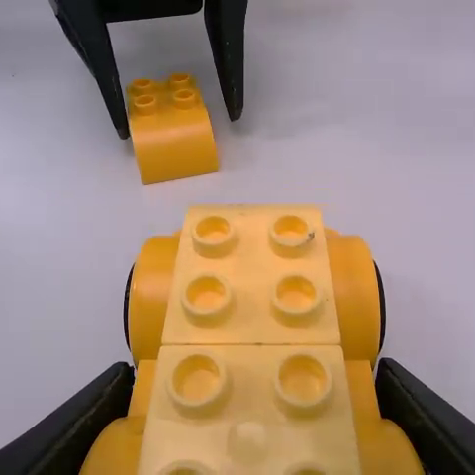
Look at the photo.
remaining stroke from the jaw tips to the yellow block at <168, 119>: 9.0 centimeters
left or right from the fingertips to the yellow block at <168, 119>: Left
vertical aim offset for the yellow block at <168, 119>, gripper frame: 4.9 centimeters up
